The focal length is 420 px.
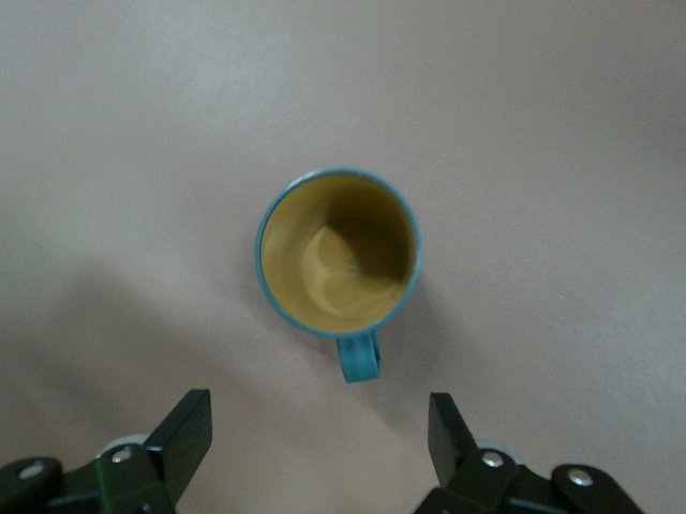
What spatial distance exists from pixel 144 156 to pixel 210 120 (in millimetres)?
59

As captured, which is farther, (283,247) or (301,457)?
(301,457)

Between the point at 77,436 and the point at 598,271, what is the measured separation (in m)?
0.385

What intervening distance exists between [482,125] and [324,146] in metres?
0.116

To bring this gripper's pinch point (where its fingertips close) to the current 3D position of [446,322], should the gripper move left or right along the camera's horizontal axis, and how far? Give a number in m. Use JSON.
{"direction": "right", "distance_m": 0.078}

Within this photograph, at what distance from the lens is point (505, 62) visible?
30.2 centimetres

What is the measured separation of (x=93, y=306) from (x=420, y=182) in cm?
25.9

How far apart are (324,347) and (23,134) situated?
29.8cm

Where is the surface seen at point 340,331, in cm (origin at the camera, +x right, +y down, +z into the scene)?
(-0.3, 3.3, 19.4)

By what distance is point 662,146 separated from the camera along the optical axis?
285 mm

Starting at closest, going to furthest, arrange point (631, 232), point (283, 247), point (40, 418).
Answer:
1. point (283, 247)
2. point (631, 232)
3. point (40, 418)

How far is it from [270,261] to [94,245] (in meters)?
0.180

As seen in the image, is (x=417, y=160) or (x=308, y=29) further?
(x=308, y=29)

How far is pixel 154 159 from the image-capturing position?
12.54 inches

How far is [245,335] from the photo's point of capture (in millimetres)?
295

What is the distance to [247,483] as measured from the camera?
0.925 feet

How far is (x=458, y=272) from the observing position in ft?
0.941

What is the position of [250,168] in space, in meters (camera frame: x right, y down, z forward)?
(-0.072, -0.069, 0.310)

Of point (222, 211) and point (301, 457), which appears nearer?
point (301, 457)

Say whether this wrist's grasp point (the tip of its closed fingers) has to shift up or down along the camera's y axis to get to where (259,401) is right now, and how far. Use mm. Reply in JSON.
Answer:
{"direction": "down", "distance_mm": 35}

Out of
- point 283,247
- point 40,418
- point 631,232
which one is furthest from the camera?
point 40,418

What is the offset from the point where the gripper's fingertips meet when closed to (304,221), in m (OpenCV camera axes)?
(-0.015, -0.087, 0.093)

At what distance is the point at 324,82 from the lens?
1.026 feet

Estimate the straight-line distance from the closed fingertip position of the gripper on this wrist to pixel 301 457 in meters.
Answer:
0.138

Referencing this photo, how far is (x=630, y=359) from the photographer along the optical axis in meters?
0.270

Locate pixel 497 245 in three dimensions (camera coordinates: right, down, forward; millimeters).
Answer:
(105, -11, 287)

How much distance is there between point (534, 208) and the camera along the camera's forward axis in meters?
0.288
